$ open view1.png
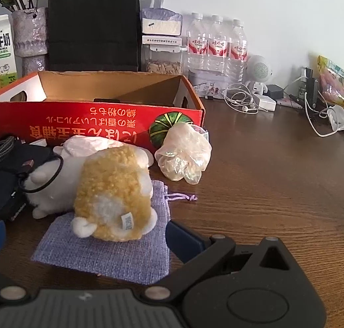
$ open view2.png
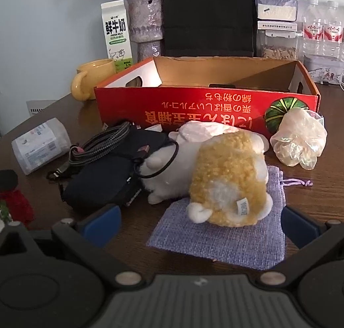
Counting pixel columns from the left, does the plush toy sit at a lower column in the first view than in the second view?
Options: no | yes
yes
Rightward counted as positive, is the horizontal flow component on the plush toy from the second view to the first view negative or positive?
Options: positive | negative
negative
